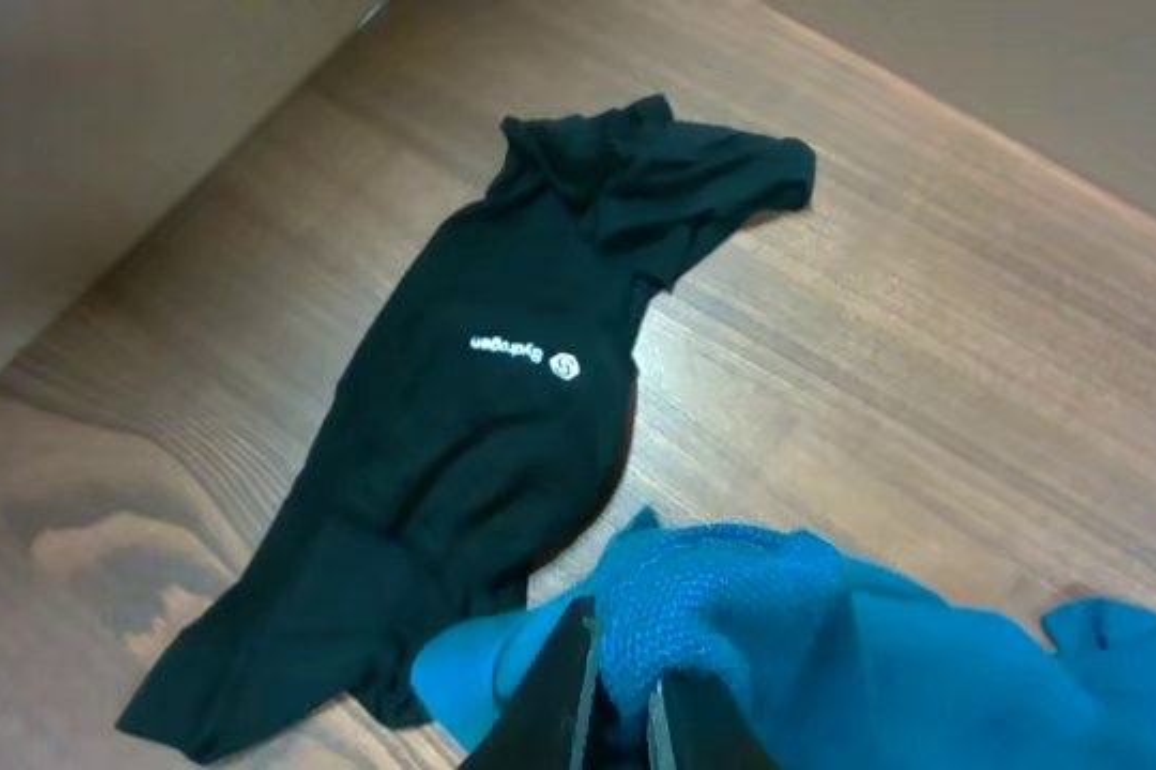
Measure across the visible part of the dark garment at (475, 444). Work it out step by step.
Real span ≈ 19.5 cm
Edges: (352, 362), (588, 521)
Apparent span = √((588 − 352)² + (521 − 362)²) = 285 px
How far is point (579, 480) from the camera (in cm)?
42.5
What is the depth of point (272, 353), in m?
0.485
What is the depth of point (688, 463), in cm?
45.3
